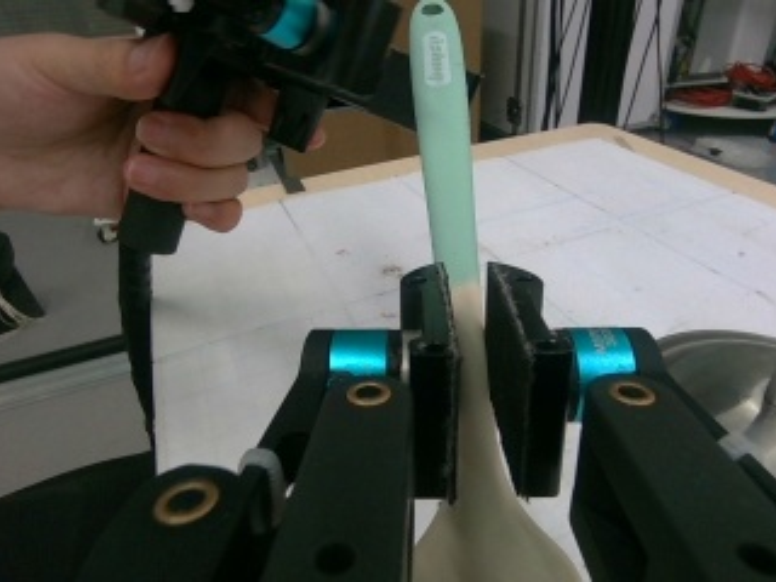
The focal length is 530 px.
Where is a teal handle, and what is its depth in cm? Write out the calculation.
Position in the image: (435, 42)
Edge pixels: (420, 144), (468, 140)
Size in the image = sqrt((468 - 420)^2 + (144 - 140)^2) = 48 px
Actual size ≈ 1.1 cm
Distance = focal length * actual size / size in the image = 530 * 1.1 / 48 = 12.1 cm
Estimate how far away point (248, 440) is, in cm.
26.5
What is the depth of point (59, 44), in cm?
20.5
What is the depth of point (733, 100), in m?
2.81
